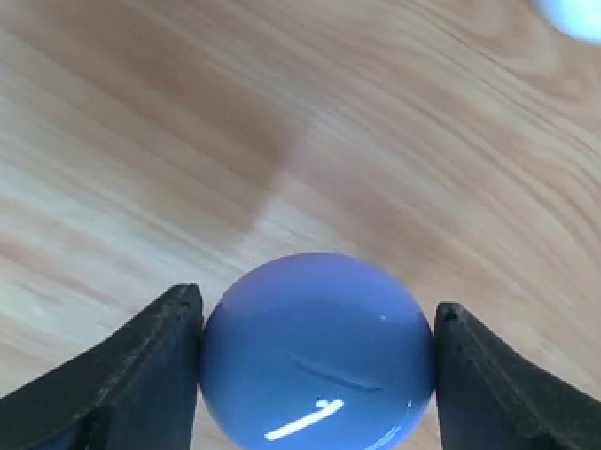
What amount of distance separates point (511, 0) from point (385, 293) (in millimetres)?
112

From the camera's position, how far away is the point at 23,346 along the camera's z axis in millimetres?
189

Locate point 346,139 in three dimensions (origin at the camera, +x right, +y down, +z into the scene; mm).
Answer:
(13, -25, 199)

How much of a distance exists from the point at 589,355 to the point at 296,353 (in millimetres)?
178

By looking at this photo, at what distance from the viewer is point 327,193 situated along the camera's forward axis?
0.667 ft

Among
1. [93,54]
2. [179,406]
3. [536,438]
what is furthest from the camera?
[93,54]

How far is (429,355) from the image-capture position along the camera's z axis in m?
0.137

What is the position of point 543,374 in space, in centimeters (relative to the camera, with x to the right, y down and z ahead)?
(3.5, 2.1, 9.8)

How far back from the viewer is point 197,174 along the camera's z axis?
188 mm

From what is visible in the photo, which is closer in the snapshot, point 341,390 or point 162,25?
point 341,390

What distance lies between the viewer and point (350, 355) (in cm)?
13.1

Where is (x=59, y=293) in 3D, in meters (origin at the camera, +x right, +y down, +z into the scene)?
(-0.065, 0.018, 0.187)

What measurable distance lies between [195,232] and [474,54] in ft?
0.317

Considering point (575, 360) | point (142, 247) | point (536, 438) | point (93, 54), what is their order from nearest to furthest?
point (536, 438)
point (93, 54)
point (142, 247)
point (575, 360)

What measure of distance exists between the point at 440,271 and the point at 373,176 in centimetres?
4.4

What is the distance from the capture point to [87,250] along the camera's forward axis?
18.6 cm

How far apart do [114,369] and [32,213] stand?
9.1cm

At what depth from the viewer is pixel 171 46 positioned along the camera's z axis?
0.174 meters

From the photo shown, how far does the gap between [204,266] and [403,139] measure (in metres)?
0.069

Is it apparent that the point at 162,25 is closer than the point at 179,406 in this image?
No

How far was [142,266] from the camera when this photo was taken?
19.2 cm

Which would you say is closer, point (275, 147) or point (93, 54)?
point (93, 54)

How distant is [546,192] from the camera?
0.230m
